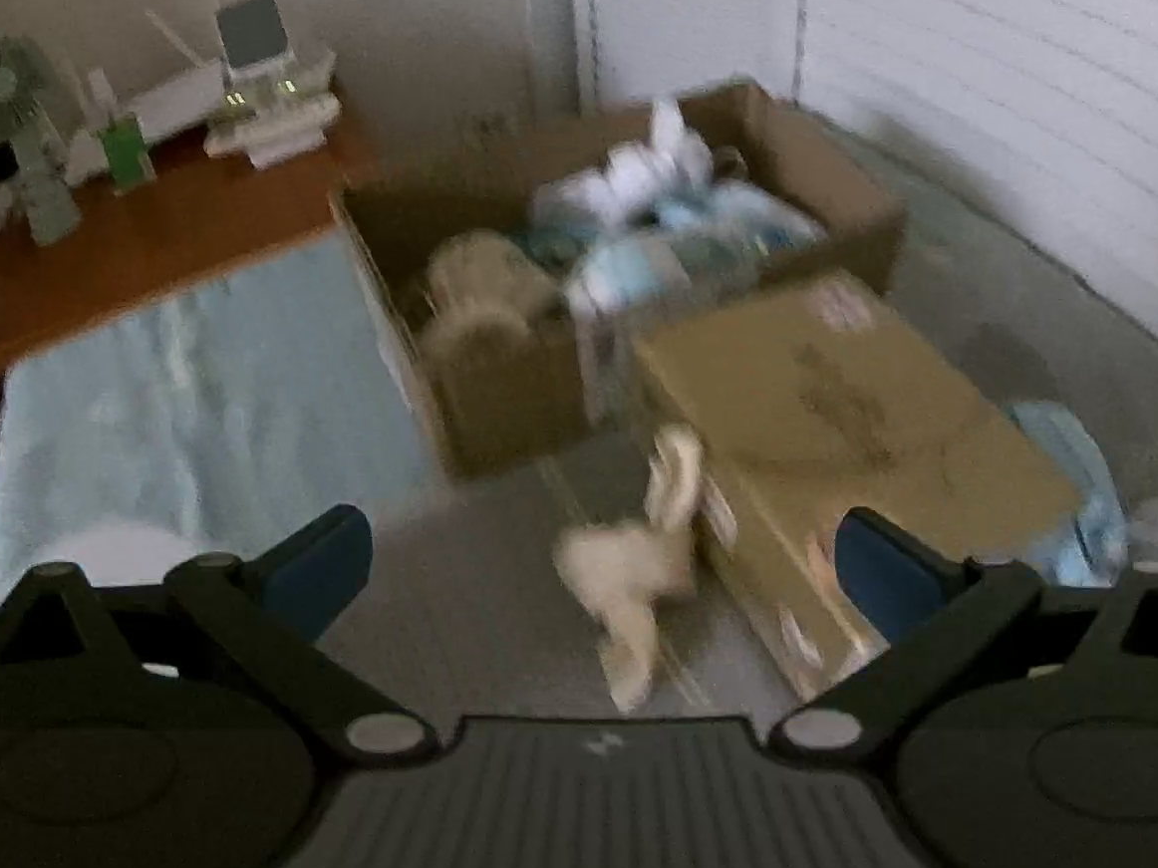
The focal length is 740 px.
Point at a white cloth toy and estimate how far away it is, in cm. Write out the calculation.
Location: (631, 566)
Opposite edges: (567, 531), (694, 587)
Apparent span = sqrt((694 - 567)^2 + (587 - 531)^2) = 139 px
Actual span: about 4.5 cm
Depth = focal length * actual span / apparent span = 740 * 4.5 / 139 = 24.0 cm
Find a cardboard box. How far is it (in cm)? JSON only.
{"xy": [819, 409], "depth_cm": 22.1}
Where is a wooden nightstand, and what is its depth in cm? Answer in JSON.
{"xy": [210, 215], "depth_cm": 57.0}
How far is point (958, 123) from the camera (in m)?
0.420
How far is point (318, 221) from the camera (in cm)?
55.3
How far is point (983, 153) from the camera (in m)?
0.411
